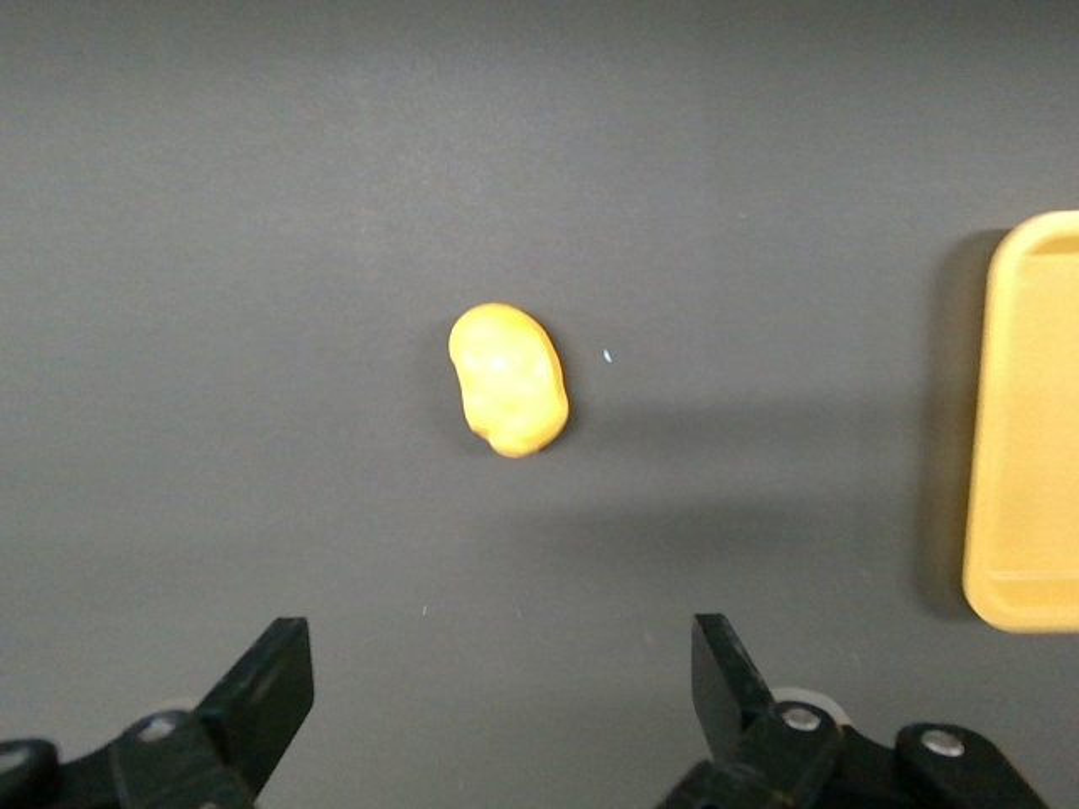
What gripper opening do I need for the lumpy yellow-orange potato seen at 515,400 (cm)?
6.0 centimetres wide.
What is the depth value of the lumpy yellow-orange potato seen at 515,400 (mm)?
The depth is 378 millimetres.
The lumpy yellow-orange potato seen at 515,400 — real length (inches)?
Roughly 3.6 inches at its longest.
